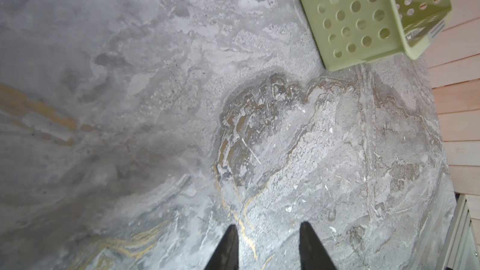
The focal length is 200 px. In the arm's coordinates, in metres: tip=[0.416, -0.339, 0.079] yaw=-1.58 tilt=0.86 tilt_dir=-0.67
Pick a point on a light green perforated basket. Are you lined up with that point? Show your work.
Light green perforated basket: at (378, 10)
Going straight down, the gripper lands at: (215, 208)
Offset right in the picture ≈ 0.100 m
Offset up in the picture ≈ 0.141 m
Picture right, in the arm's axes = (cos(yaw), sin(yaw)) = (cos(-1.58), sin(-1.58)) = (-0.009, -1.000)
Picture up, in the arm's axes = (-sin(yaw), cos(yaw)) = (1.000, -0.009)
Move = offset right × picture right + offset up × picture up = 0.100 × (-0.009, -1.000) + 0.141 × (1.000, -0.009) = (0.140, -0.101) m
New position = tip + move = (0.416, -0.339) + (0.140, -0.101) = (0.556, -0.440) m
Distance to move = √(0.140² + (-0.101)²) = 0.173 m
Lined up (within 0.02 m)? 0.173 ≥ 0.02, so no
